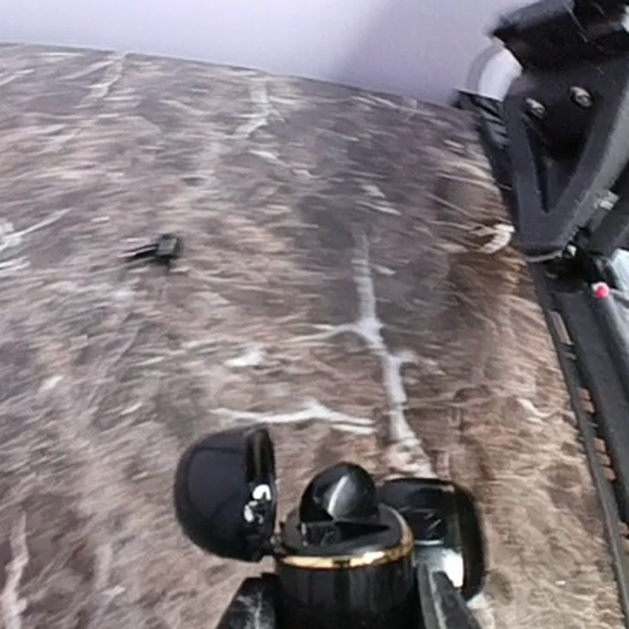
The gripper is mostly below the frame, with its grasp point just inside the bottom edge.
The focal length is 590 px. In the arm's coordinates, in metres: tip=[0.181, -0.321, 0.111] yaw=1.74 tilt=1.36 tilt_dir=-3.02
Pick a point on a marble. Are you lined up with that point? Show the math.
Marble: pixel (7, 381)
Where the gripper would land, going straight down: (348, 600)
Error right in the picture ≈ -0.135 m
Error up in the picture ≈ 0.124 m
Picture right, in the arm's axes = (cos(yaw), sin(yaw)) = (cos(1.74), sin(1.74)) = (-0.168, 0.986)
Picture up, in the arm's axes = (-sin(yaw), cos(yaw)) = (-0.986, -0.168)
Move = error right × picture right + error up × picture up = -0.135 × (-0.168, 0.986) + 0.124 × (-0.986, -0.168) = (-0.100, -0.154) m
Target = tip + move = (0.181, -0.321) + (-0.100, -0.154) = (0.081, -0.475) m
Length of the move = √((-0.100)² + (-0.154)²) = 0.184 m
Lined up (within 0.02 m)? 0.184 ≥ 0.02, so no
